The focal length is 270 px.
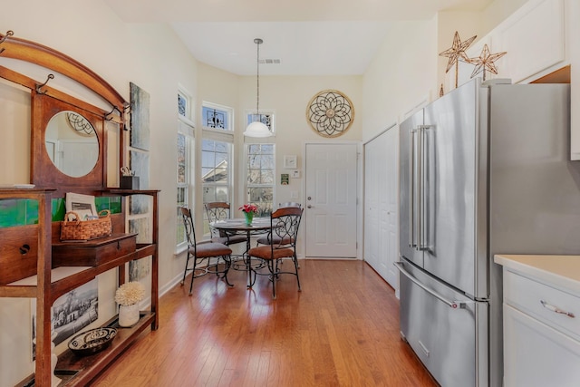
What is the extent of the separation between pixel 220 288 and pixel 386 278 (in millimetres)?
2135

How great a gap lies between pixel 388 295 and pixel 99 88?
342cm

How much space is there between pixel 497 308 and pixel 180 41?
429cm

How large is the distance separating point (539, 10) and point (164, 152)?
3381mm

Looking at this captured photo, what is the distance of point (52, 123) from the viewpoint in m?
1.67

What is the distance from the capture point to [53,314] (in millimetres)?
1760

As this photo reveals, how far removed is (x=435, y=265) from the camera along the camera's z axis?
5.62ft

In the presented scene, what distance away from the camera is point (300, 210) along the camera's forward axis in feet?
10.9

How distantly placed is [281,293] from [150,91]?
8.75ft

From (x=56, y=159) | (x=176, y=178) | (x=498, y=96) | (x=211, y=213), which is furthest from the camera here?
(x=211, y=213)

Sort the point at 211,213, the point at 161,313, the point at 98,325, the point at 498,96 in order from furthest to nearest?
the point at 211,213, the point at 161,313, the point at 98,325, the point at 498,96

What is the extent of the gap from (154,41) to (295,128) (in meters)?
2.49

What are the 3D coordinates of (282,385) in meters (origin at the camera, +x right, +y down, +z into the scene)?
(-0.05, 1.20, 1.71)

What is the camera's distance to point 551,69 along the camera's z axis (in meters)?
1.43

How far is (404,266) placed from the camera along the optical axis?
7.11 feet

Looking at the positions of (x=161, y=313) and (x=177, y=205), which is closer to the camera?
(x=161, y=313)

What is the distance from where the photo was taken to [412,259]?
2020 mm

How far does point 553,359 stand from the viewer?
1.11 m

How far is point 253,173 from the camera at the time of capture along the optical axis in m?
4.92

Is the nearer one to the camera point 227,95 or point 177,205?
point 177,205

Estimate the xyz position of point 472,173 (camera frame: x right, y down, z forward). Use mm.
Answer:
(940, -103, 1412)

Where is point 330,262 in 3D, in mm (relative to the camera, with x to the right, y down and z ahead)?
(683, 1166, 4645)

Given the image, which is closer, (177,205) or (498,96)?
(498,96)
